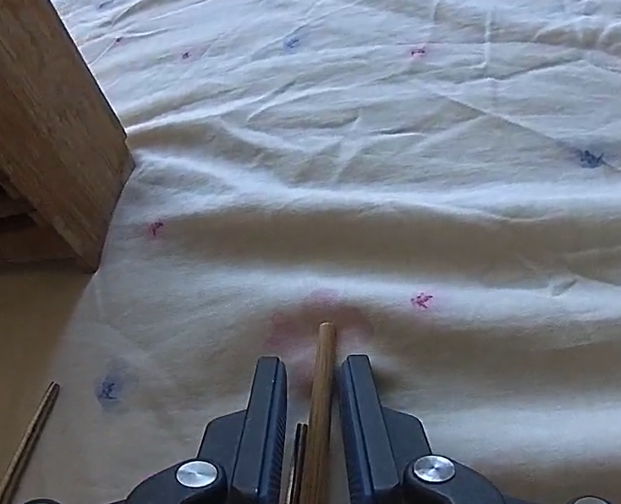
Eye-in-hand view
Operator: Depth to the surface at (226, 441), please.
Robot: Around 0.093 meters.
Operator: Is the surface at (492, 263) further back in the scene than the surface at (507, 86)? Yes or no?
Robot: no
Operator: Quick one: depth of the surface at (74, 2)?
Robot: It's 0.368 meters away.
